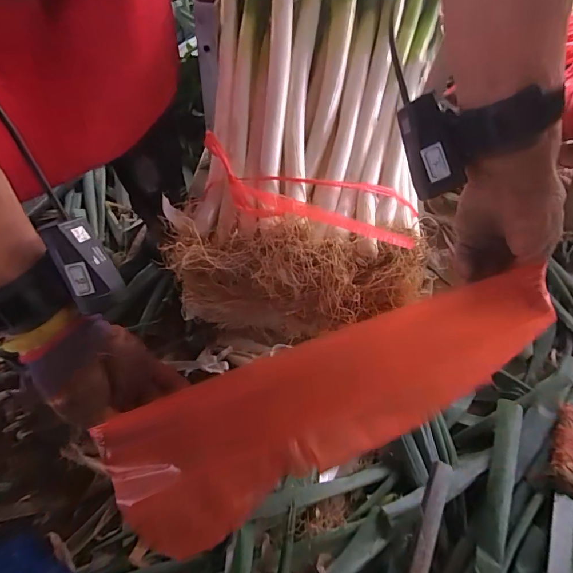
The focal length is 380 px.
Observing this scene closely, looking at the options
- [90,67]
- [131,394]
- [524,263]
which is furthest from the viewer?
[90,67]

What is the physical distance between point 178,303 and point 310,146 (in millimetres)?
392

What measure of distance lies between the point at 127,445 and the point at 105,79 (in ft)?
1.217

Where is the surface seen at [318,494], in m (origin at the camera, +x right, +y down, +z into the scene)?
(0.041, 0.263, 0.486)

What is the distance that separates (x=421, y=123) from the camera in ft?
0.884

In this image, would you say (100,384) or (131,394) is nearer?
(100,384)

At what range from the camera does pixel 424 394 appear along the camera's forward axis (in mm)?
361

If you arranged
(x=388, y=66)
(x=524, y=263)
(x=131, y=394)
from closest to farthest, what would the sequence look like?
(x=524, y=263) → (x=131, y=394) → (x=388, y=66)

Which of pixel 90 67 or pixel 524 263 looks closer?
pixel 524 263

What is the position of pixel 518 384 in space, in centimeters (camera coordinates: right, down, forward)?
(37.6, 15.8, 62.1)

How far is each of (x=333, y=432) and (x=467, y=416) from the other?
1.071 feet

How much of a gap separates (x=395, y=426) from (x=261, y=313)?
189mm

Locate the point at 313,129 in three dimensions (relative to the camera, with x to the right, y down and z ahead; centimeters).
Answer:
(3.0, -17.0, 41.8)

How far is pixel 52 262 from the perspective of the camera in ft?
0.914

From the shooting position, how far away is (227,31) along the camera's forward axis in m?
0.453

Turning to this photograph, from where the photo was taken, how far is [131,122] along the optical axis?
445mm

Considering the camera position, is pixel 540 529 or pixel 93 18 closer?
pixel 93 18

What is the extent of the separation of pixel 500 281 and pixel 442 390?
11.5 centimetres

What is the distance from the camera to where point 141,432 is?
12.84 inches

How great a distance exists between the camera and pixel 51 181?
0.413 metres

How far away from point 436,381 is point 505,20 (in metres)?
0.275

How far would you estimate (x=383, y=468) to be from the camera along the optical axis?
51.9cm

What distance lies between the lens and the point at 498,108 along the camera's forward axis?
0.811ft
